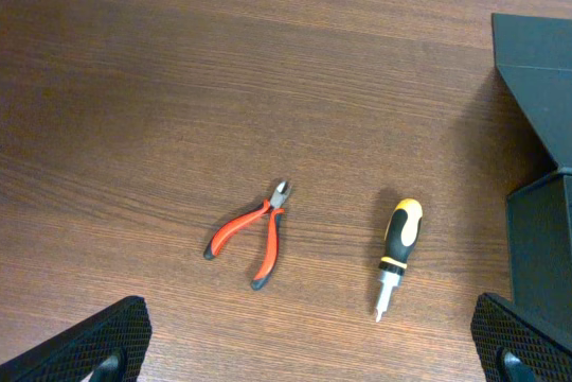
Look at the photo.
With respect to the gripper tips, the lateral displacement of the screwdriver at x=403, y=229 is 8.5 cm right.
The Euclidean distance from the gripper fingertips to the orange-and-black pliers at x=271, y=206 is 25.8 cm.
